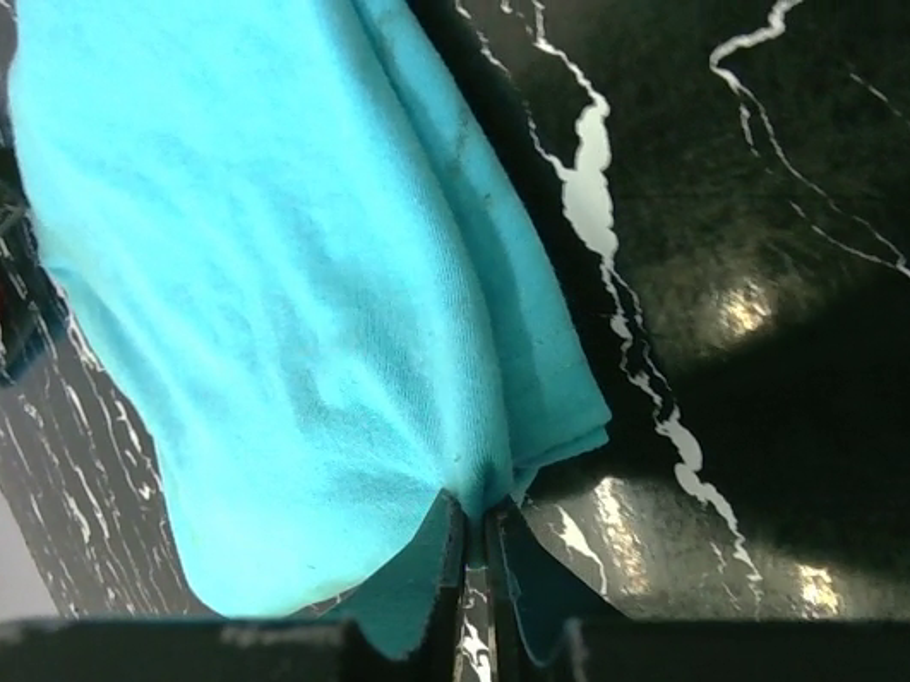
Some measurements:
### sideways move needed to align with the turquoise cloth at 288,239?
The side-to-side move that centers the gripper on the turquoise cloth at 288,239 is 4.4 centimetres to the left.

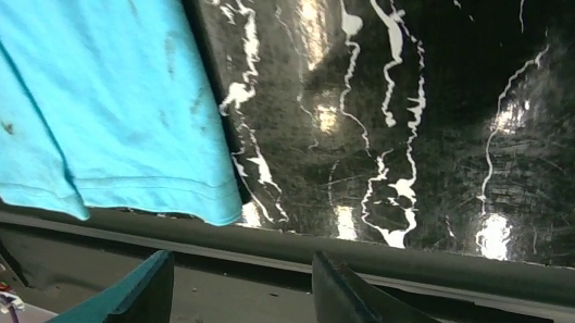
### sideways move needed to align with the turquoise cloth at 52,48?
The side-to-side move that centers the gripper on the turquoise cloth at 52,48 is 9.5 centimetres to the left.

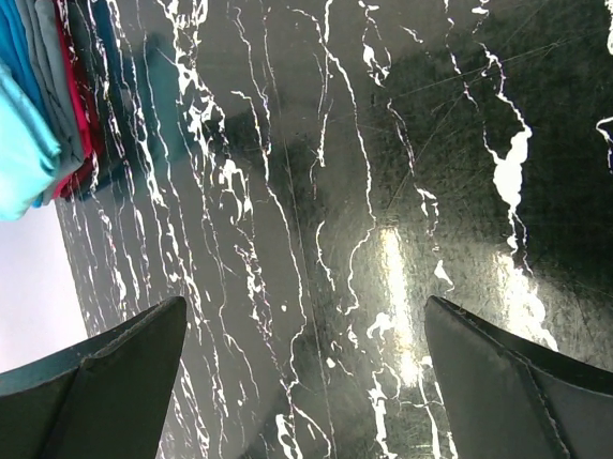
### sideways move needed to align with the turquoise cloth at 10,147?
The side-to-side move that centers the gripper on the turquoise cloth at 10,147 is 30.9 centimetres to the left.

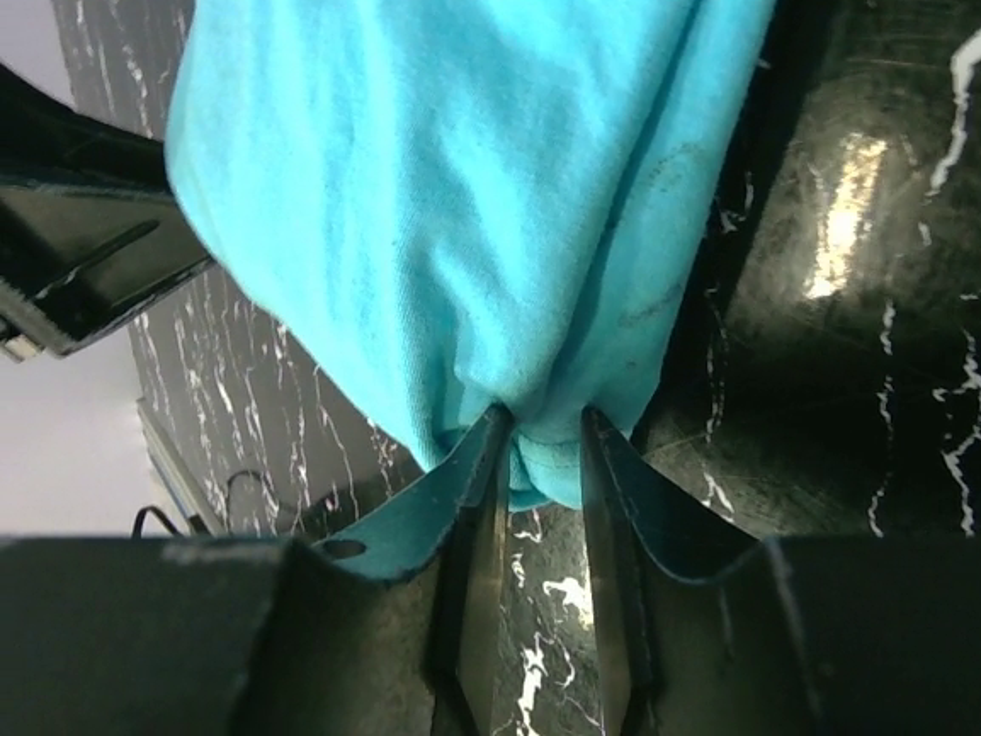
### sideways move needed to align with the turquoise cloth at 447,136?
The side-to-side move that centers the gripper on the turquoise cloth at 447,136 is 1.9 centimetres to the left.

